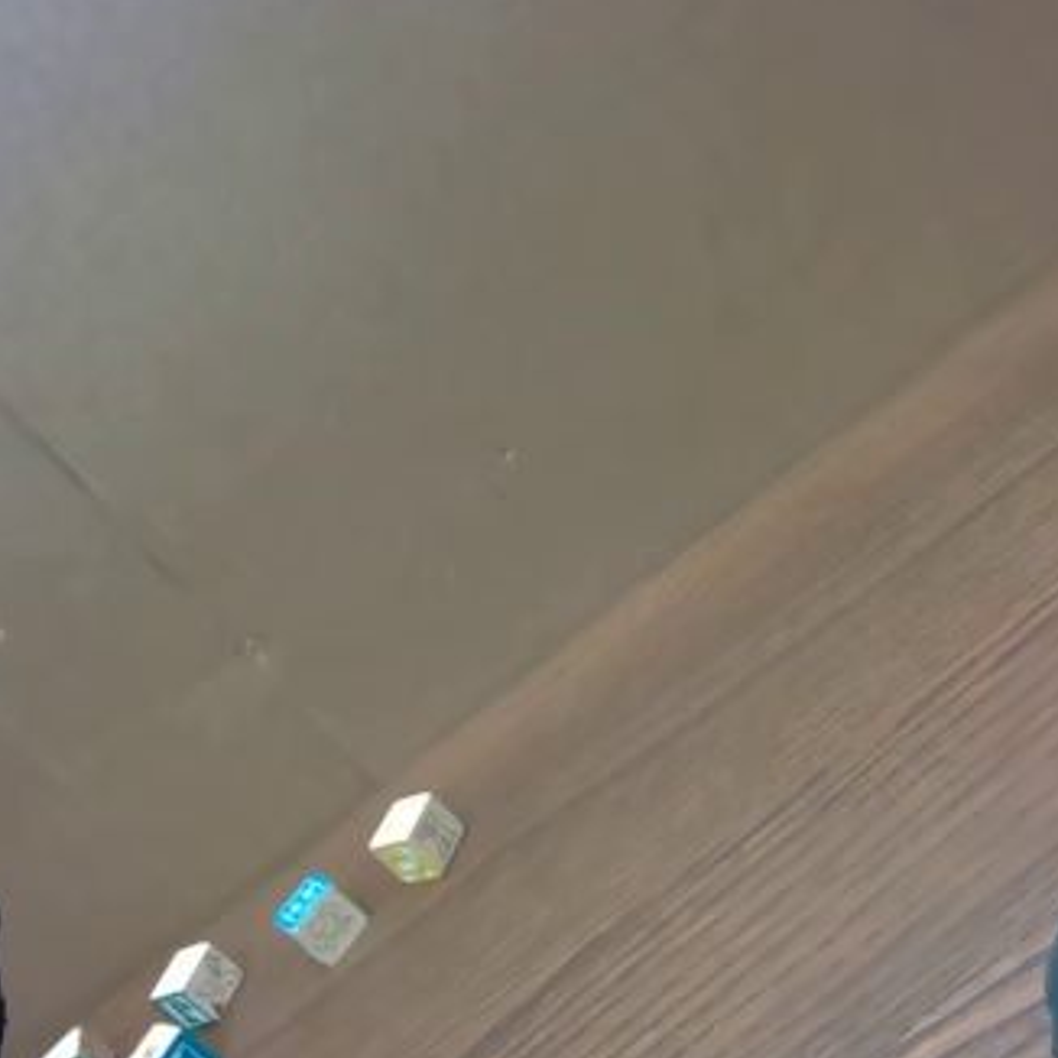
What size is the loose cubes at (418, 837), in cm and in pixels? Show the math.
Actual size: about 4.2 cm
Opposite edges: (388, 868), (448, 809)
Apparent size = sqrt((448 - 388)^2 + (868 - 809)^2) = 84 px
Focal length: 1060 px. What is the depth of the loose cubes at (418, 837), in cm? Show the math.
Distance = focal length * actual size / apparent size = 1060 * 4.2 / 84 = 53.0 cm
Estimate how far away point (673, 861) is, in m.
0.413
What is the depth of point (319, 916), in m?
0.519
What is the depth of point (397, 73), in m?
0.540
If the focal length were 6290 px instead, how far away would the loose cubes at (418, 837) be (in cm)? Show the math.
Distance = focal length * actual size / apparent size = 6290 * 4.2 / 84 = 314.5 cm
